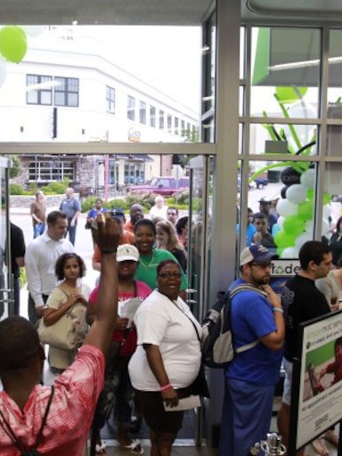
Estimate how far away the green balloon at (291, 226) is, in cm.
485.5
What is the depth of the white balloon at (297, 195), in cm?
479.7
